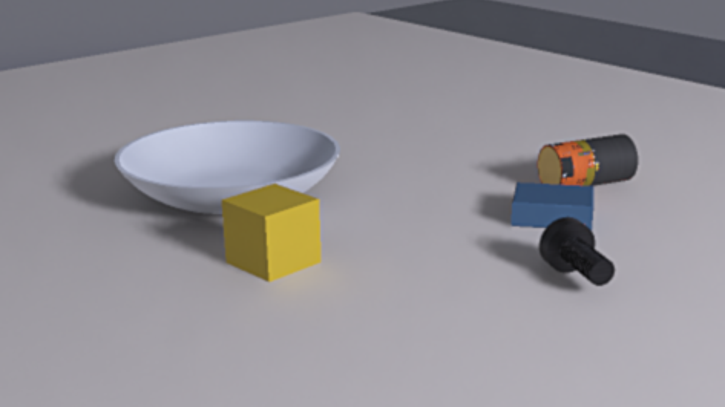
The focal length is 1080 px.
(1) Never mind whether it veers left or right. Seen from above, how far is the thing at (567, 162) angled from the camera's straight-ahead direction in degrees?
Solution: 68 degrees
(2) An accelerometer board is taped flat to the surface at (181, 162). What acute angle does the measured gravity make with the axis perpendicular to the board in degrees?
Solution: 36 degrees
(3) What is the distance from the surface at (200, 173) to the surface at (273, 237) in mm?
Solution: 187 mm
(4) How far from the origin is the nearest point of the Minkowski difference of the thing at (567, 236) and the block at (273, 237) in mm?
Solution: 126 mm
